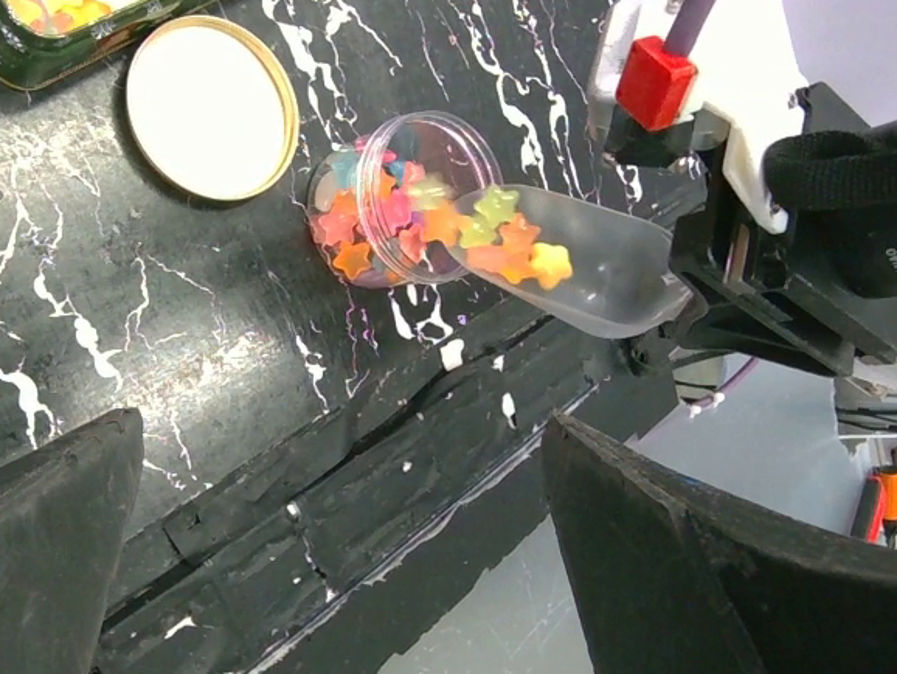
How wide should I open the fingers to get around the round white lid at <211, 107>?
Answer: About 3.4 in
What's the camera depth reading for the scoop at <581, 260>?
Answer: About 12.6 in
